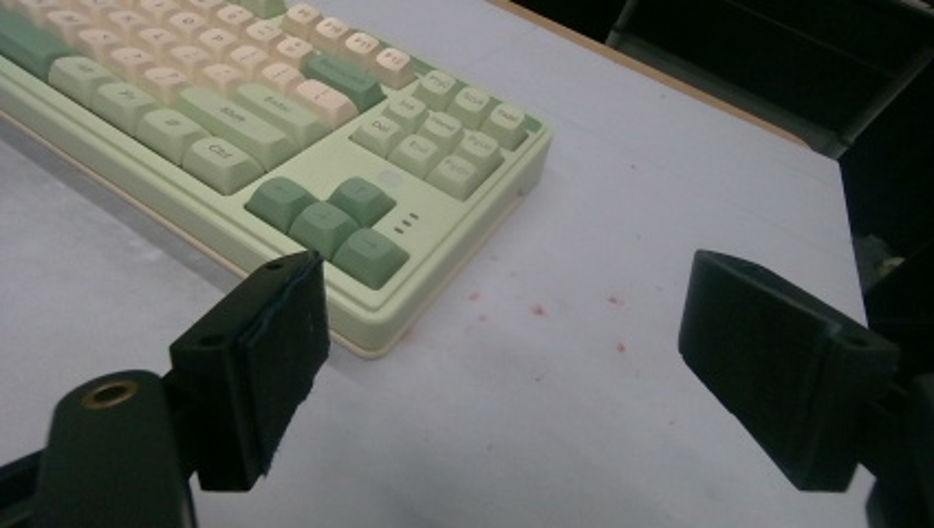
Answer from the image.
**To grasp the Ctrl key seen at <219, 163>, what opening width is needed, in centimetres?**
2 cm

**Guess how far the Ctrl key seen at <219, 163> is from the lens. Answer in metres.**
0.17 m

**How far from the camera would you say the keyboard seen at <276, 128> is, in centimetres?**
19 cm

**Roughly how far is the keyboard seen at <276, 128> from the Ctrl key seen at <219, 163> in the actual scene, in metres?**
0.03 m

